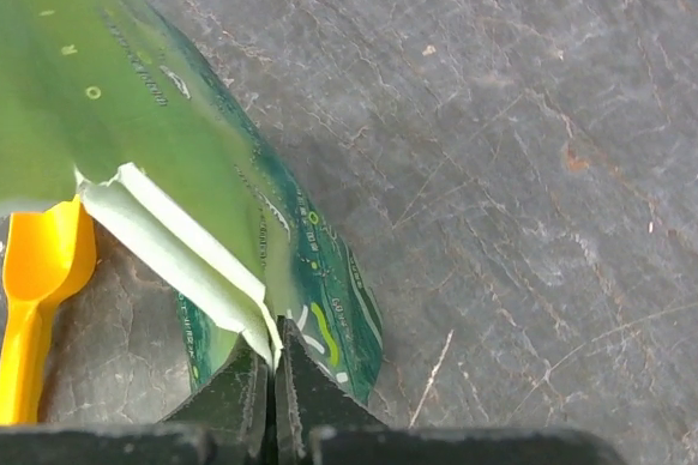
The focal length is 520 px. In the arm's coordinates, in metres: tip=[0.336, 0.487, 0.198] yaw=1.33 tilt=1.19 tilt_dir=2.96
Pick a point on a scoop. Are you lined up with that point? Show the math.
Scoop: at (50, 261)
Spot straight below the gripper: (272, 330)
Gap right in the picture ≈ -0.175 m
Gap up in the picture ≈ 0.081 m
Picture right, in the arm's axes = (cos(yaw), sin(yaw)) = (cos(1.33), sin(1.33)) = (0.238, 0.971)
Picture up, in the arm's axes = (-sin(yaw), cos(yaw)) = (-0.971, 0.238)
Move = gap right × picture right + gap up × picture up = -0.175 × (0.238, 0.971) + 0.081 × (-0.971, 0.238) = (-0.120, -0.151) m
Goal = tip + move = (0.336, 0.487) + (-0.120, -0.151) = (0.216, 0.336) m
Length of the move = √((-0.120)² + (-0.151)²) = 0.193 m
Lined up (within 0.02 m)? 0.193 ≥ 0.02, so no
